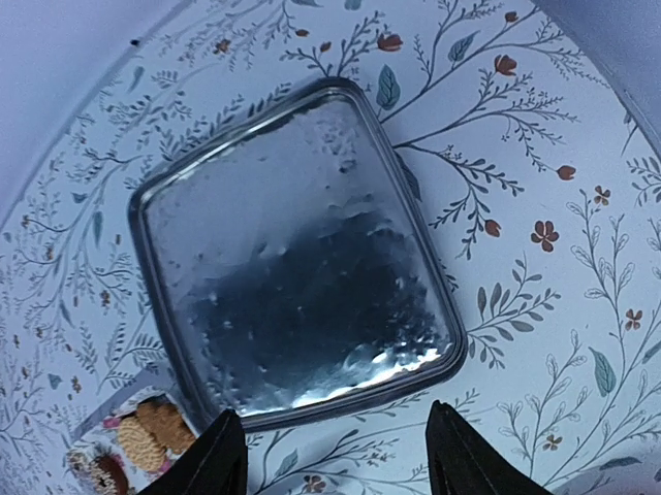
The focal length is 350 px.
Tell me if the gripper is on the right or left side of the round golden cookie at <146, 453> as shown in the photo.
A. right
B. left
A
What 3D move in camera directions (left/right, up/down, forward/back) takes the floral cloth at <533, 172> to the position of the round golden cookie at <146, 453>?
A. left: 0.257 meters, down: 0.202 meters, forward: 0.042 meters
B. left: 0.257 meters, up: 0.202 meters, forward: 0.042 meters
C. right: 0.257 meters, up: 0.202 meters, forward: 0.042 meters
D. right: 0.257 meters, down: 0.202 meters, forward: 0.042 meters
A
